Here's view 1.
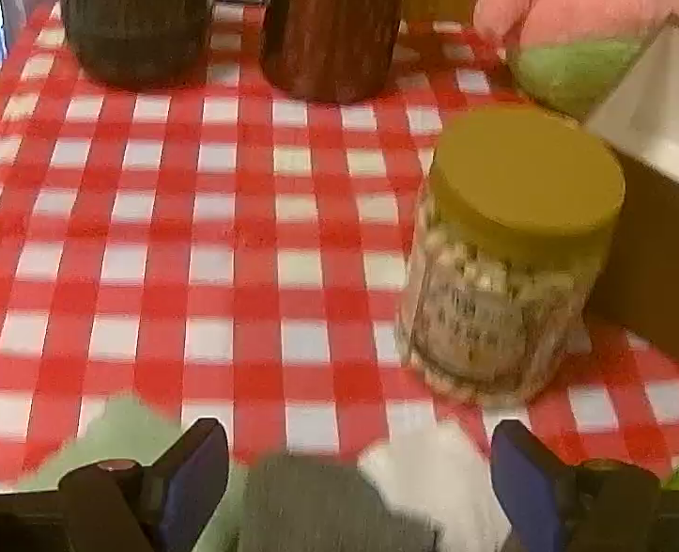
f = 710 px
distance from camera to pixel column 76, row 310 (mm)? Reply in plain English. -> The camera is 392mm from pixel column 76, row 310.
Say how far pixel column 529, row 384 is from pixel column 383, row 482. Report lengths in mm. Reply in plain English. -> It's about 130mm.
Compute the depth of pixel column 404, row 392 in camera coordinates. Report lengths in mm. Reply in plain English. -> It's 386mm away.
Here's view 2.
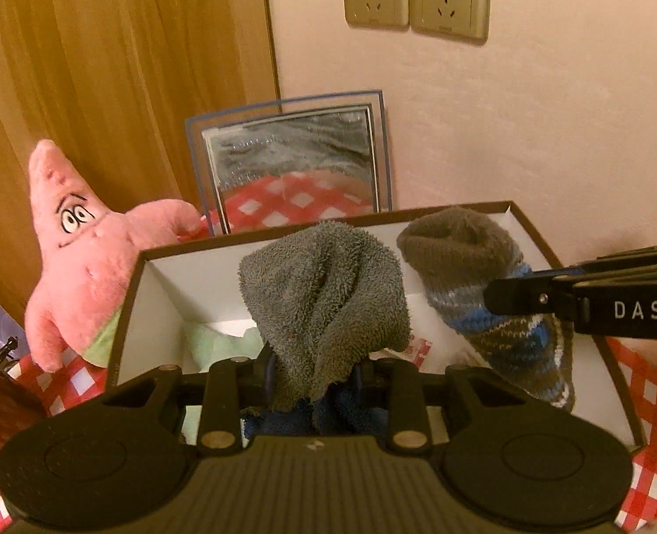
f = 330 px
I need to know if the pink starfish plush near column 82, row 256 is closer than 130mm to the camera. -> no
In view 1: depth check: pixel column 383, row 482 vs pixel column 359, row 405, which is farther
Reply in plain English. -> My answer is pixel column 359, row 405.
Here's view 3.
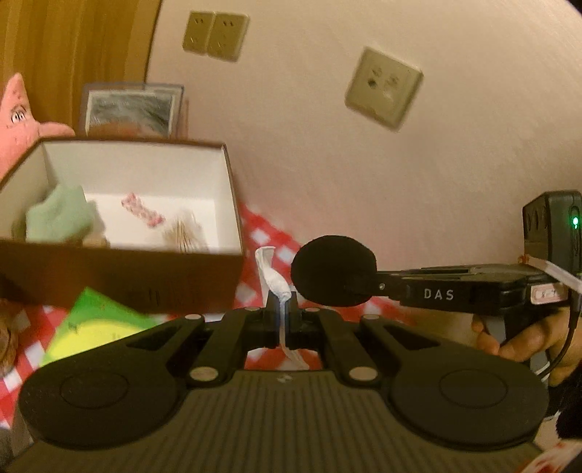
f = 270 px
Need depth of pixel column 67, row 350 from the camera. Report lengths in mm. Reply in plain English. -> Estimated at 153mm.
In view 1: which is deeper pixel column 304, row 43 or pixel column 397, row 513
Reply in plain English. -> That's pixel column 304, row 43.
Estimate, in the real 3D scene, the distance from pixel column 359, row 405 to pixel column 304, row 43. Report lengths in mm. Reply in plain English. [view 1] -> Looks like 291mm.
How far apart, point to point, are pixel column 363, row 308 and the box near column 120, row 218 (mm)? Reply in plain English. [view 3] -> Roughly 416mm.
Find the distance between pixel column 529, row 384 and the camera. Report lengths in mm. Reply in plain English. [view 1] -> Close to 371mm.
